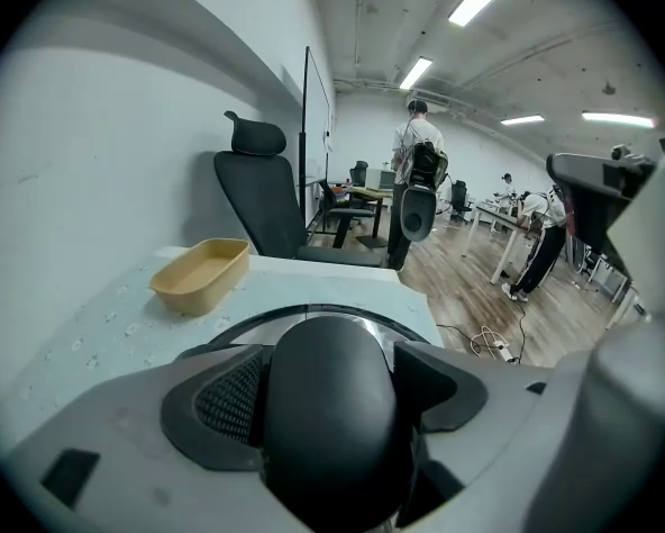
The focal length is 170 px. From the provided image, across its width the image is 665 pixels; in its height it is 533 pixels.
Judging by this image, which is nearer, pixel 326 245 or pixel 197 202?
pixel 197 202

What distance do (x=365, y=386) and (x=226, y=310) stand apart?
8.37 inches

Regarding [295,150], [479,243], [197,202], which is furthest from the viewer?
[479,243]

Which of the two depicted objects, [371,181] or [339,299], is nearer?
[339,299]

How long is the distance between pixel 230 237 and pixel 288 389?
901 millimetres

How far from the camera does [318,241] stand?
2.341m

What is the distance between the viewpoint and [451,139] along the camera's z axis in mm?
3334

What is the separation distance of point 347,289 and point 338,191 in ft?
8.967

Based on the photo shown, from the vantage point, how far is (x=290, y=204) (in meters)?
0.815

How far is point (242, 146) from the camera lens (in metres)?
0.474

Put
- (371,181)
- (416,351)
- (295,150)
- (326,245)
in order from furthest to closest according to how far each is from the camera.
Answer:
(326,245) → (371,181) → (295,150) → (416,351)

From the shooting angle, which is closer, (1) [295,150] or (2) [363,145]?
(1) [295,150]

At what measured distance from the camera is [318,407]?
2.48 inches

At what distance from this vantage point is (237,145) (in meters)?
0.451

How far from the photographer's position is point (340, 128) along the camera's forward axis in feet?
11.758

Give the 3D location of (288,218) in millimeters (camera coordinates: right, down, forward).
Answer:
(-215, -233, 792)

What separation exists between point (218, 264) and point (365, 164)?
3893 millimetres

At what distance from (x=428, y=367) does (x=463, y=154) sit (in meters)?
5.725

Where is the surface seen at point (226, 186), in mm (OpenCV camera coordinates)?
(-320, -243, 433)

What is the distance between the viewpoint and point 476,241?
2787 millimetres

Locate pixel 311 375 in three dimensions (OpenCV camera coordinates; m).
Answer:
(-0.010, 0.054, 0.076)

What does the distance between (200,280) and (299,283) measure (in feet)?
0.573

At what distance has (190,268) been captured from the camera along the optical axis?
25.7 cm
